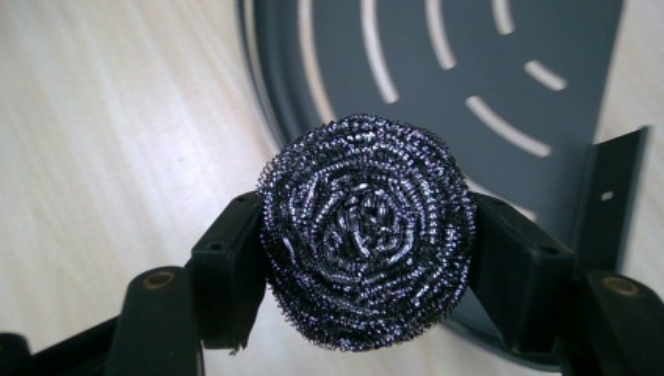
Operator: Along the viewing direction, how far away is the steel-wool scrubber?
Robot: About 2.7 inches
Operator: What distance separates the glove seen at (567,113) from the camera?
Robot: There isn't a glove in this view.
